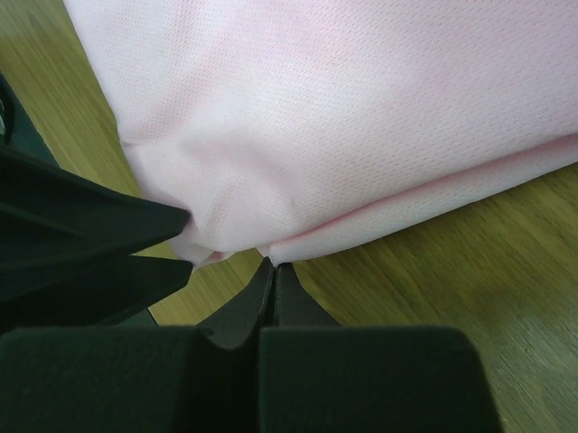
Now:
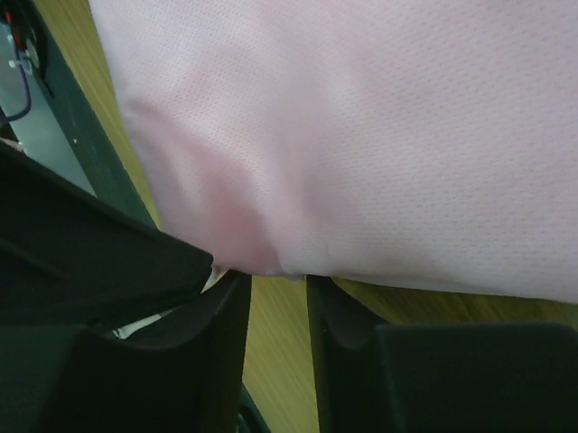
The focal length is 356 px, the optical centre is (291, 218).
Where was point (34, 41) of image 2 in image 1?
[2, 111]
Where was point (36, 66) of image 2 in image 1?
[1, 133]
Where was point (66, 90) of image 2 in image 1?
[33, 154]
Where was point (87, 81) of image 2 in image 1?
[58, 145]
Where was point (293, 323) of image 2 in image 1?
hidden
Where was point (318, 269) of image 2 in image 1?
moved
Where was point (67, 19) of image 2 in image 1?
[40, 91]
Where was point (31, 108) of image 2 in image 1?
out of view
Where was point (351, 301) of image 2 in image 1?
on the gripper
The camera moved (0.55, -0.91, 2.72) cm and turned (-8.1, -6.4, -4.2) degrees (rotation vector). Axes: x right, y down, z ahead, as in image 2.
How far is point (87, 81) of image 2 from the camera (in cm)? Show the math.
In image 1: (58, 145)
Lens distortion: small
With the camera's turn undone = (58, 145) rotated by (8.1, 6.4, 4.2) degrees = (110, 82)
Disparity in x = 110 - 87 = 23 px
Pixels from centre = 110 - 291 = -181 px
Depth = (focal length · move right - pixels from centre · move ahead) / disparity = (356 · 0.55 - (-181) · 2.72) / 23 = (195.8 - (-492.32)) / 23 = 688.12 / 23 = 29.9 cm
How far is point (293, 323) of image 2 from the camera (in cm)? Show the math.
In image 1: hidden, so can't triangulate
Depth ≈ 19.5 cm
